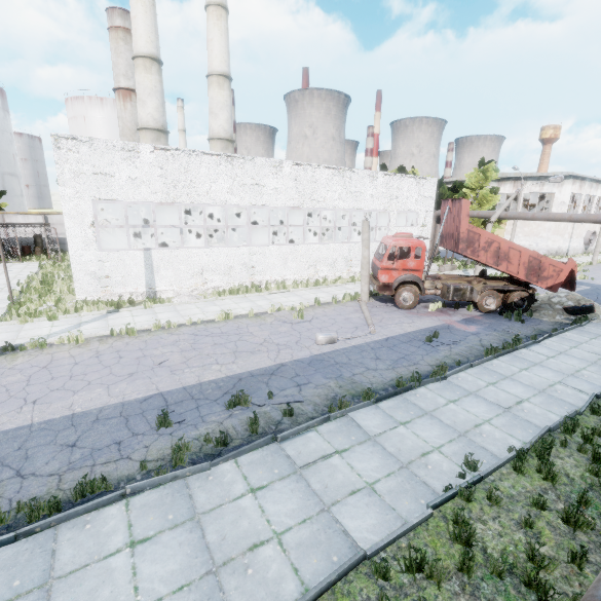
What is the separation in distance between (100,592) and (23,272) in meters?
26.5

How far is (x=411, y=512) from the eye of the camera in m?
5.83

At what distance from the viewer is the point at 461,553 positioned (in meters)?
5.07

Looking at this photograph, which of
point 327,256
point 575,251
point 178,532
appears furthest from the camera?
point 575,251

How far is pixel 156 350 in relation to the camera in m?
12.1

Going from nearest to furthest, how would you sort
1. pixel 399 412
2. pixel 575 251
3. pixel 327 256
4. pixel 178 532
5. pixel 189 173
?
1. pixel 178 532
2. pixel 399 412
3. pixel 189 173
4. pixel 327 256
5. pixel 575 251

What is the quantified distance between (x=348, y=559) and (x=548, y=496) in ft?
13.8

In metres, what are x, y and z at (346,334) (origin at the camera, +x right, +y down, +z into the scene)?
(1.99, 1.44, 14.03)

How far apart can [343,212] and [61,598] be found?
52.6 meters

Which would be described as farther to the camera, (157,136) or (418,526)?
(157,136)

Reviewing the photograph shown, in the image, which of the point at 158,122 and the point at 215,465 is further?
the point at 158,122

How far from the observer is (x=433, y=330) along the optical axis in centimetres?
1474

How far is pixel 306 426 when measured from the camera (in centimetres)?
792

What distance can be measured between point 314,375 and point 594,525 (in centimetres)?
693

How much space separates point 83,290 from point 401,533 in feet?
57.5

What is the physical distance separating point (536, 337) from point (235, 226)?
16449 mm

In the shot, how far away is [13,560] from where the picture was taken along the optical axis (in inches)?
198

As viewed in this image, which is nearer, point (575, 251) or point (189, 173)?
point (189, 173)

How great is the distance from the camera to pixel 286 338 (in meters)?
13.4

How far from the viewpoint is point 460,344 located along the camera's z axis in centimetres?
1320

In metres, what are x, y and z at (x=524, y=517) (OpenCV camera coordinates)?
(3.86, 3.73, 5.59)

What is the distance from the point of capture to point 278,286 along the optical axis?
21.0 meters

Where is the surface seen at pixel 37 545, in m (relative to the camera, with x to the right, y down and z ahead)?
(-4.05, 3.77, 5.24)
